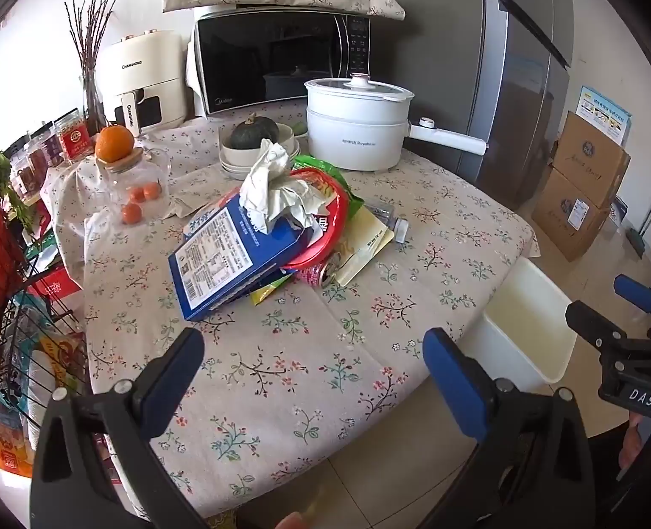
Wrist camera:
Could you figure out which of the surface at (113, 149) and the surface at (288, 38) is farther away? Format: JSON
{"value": "surface at (288, 38)"}

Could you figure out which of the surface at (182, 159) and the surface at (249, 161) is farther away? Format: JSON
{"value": "surface at (182, 159)"}

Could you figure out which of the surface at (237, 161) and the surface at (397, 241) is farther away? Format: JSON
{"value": "surface at (237, 161)"}

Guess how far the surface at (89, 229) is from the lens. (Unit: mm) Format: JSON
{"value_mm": 381}

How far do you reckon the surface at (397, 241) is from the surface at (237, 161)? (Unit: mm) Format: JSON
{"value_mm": 329}

